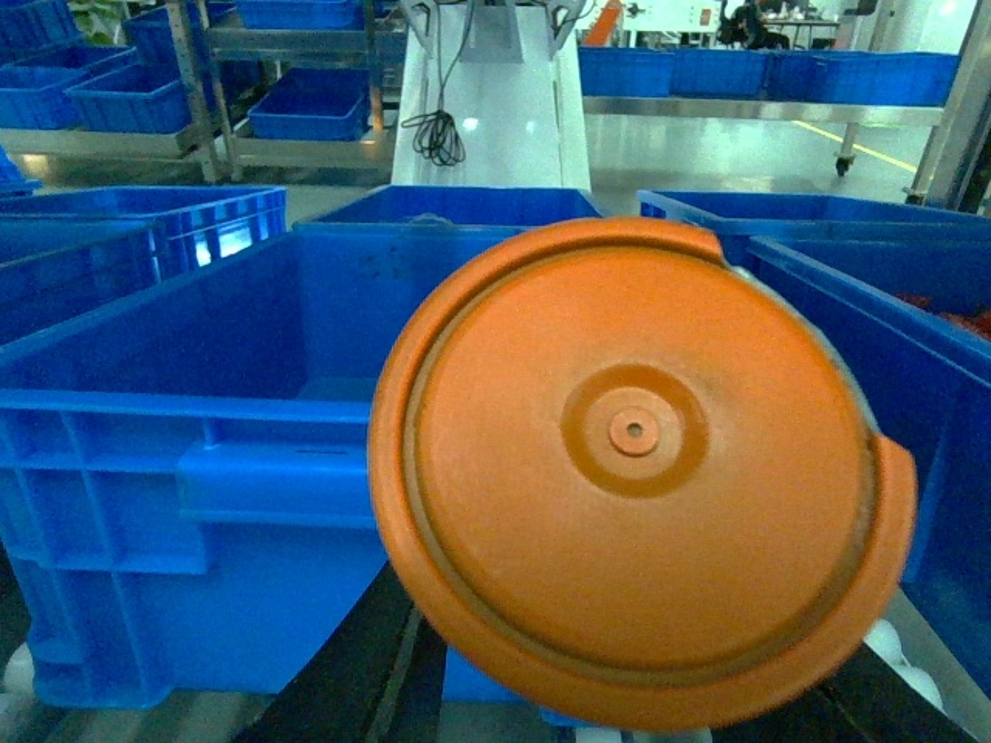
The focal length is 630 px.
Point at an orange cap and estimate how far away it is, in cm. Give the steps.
Location: (644, 506)
Opposite edges: (436, 291), (822, 677)
Span in pixels = √((822 − 436)² + (677 − 291)²) = 546 px
Real span ≈ 5.6 cm
Distance = focal length × real span ÷ span in pixels = 630 × 5.6 ÷ 546 = 6.5 cm
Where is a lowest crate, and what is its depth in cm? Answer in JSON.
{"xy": [191, 537], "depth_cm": 25.9}
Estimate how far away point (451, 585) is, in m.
0.065
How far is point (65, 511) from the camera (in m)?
0.256
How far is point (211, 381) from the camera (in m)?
0.457
